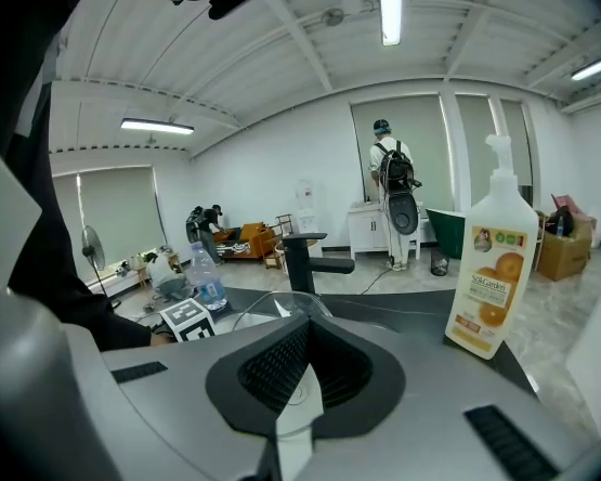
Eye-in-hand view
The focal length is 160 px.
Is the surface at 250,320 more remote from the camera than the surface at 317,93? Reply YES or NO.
NO
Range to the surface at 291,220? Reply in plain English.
Maybe 2.94m.
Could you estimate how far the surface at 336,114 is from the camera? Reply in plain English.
It's about 2.21m away.
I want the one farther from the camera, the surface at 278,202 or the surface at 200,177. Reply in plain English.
Looks like the surface at 200,177.
